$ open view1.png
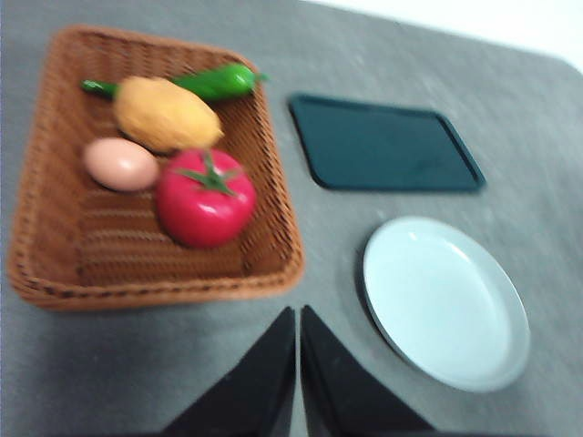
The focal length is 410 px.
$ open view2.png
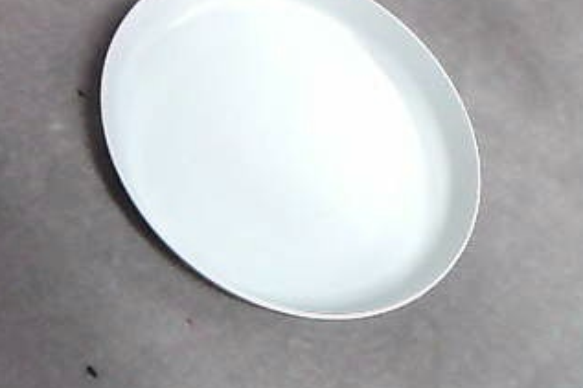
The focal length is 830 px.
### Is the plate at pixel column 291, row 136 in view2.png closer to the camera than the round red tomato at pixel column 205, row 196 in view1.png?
No

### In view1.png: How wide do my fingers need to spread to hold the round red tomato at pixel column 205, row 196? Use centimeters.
7.7

